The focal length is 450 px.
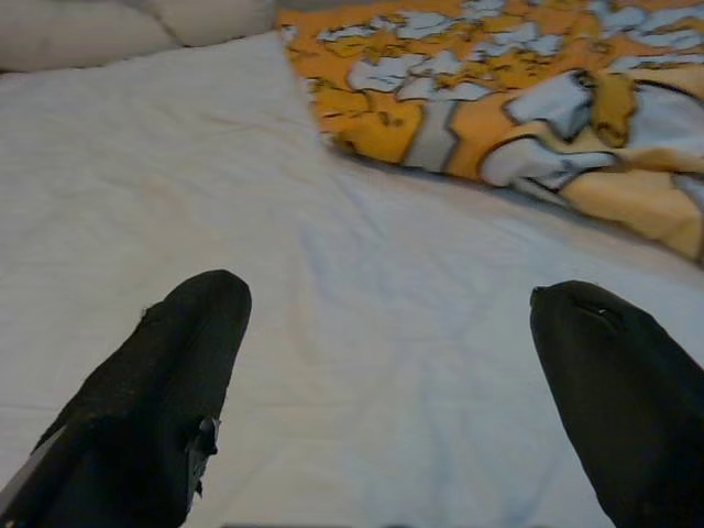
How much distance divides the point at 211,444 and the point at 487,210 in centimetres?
40.0

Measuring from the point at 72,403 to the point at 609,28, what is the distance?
3.311 feet

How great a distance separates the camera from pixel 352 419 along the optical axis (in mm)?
301

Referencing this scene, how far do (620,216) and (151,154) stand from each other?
57.1 cm

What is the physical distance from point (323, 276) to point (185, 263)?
141mm

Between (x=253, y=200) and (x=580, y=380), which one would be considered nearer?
(x=580, y=380)

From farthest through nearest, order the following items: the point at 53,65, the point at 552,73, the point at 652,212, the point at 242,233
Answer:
the point at 53,65, the point at 552,73, the point at 242,233, the point at 652,212

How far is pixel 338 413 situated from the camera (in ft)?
1.000

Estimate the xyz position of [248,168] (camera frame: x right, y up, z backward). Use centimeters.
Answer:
(-13.4, 12.2, -55.6)

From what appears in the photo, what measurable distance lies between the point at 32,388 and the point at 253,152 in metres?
0.364

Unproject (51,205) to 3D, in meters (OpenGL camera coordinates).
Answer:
(-0.369, 0.076, -0.541)

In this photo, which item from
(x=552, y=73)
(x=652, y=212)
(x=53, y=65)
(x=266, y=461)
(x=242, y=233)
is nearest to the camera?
(x=266, y=461)

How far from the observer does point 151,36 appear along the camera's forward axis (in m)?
1.005

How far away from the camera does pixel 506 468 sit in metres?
0.275

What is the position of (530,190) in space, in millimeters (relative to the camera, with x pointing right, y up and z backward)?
(163, 71, -416)

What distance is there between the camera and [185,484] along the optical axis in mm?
69

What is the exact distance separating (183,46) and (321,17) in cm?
32.8

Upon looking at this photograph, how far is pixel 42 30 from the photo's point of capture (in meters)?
0.954

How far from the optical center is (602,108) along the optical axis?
1.385 feet

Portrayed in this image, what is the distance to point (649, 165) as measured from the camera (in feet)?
1.278

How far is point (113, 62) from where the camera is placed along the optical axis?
99.0cm

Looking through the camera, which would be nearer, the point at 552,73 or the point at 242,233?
the point at 242,233

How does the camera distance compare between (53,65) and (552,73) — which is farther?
(53,65)
